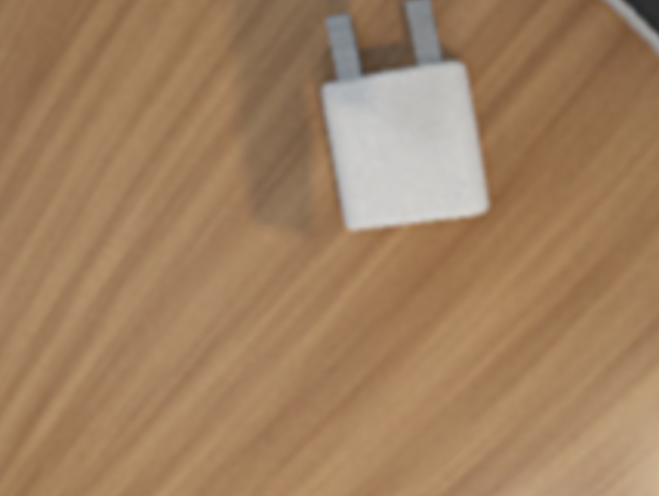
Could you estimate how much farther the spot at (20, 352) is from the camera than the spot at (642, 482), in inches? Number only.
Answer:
2.0
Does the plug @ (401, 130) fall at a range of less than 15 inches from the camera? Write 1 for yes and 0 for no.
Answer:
1
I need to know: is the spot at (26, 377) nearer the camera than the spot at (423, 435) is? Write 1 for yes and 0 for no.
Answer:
0
